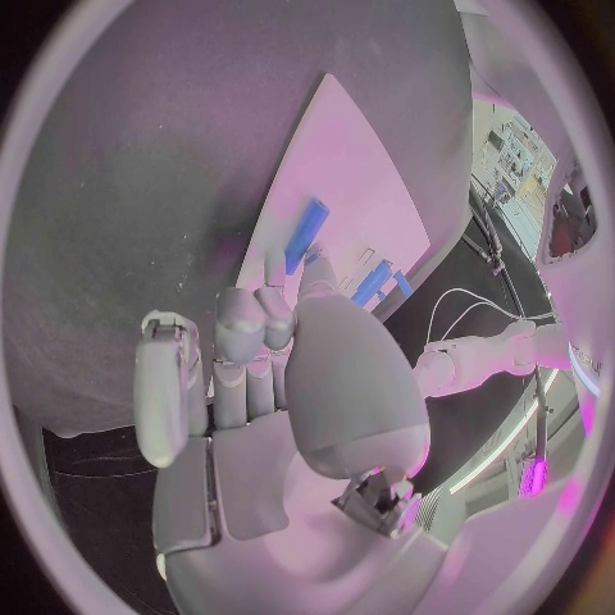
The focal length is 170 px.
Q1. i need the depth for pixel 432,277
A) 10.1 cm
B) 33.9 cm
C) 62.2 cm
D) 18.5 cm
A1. C

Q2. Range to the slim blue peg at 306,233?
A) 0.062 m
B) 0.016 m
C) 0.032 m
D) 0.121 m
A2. D

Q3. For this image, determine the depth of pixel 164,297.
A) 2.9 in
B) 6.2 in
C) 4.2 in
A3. C

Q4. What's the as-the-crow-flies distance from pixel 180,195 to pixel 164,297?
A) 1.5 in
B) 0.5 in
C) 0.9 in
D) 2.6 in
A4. D

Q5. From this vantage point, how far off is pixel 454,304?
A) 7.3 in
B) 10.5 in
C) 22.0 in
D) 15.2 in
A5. C

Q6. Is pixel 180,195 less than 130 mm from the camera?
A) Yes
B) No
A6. A

